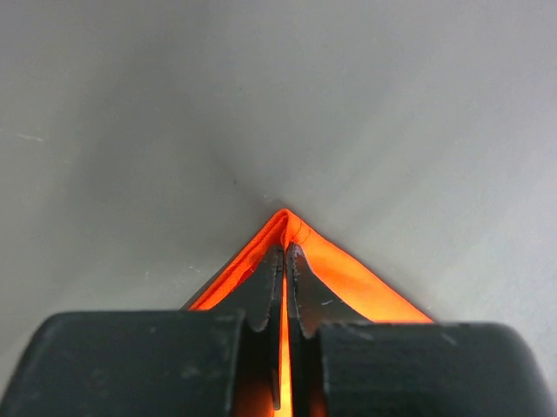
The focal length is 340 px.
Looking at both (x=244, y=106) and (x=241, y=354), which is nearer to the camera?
(x=241, y=354)

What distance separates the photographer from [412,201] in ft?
0.576

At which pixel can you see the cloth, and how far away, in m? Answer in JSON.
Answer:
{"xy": [347, 274], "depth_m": 0.172}

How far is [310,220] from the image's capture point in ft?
0.514

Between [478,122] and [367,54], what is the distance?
76 millimetres

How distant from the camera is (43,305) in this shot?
128 millimetres

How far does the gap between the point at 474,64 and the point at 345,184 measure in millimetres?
82

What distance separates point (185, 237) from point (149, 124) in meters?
0.047

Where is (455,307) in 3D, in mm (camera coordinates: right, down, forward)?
(118, 67, 230)

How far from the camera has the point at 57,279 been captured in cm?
12.6

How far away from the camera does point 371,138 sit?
0.151 m

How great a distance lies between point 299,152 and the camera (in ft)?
0.464

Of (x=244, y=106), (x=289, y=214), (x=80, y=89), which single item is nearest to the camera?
(x=80, y=89)

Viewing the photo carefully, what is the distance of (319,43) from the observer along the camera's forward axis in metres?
0.126

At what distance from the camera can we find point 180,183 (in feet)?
0.422

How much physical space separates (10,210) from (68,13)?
0.065 m

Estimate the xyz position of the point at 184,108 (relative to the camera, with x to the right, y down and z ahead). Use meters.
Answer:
(-0.035, -0.035, 0.118)

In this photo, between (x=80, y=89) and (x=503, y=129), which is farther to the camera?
(x=503, y=129)
